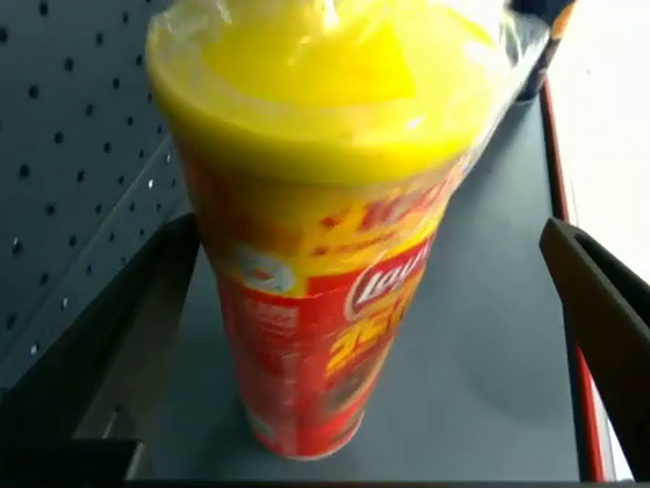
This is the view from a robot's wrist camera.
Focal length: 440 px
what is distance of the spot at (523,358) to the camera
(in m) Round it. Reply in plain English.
The spot at (523,358) has a depth from the camera of 0.26m.
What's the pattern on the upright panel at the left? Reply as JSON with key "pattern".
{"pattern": "rows of small holes"}
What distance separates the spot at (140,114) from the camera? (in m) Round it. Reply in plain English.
From the viewpoint of this photo, the spot at (140,114) is 0.28m away.
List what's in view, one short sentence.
A red and yellow canister in clear wrap, a dark shelf with a perforated back panel, two dark gripper fingers, and part of a dark container behind.
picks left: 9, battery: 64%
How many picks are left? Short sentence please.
There are 9 picks left.
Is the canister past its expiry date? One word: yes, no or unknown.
Unknown
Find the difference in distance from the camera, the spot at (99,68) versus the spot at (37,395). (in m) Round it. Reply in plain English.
In this image, the spot at (99,68) is behind the spot at (37,395) by roughly 0.16m.
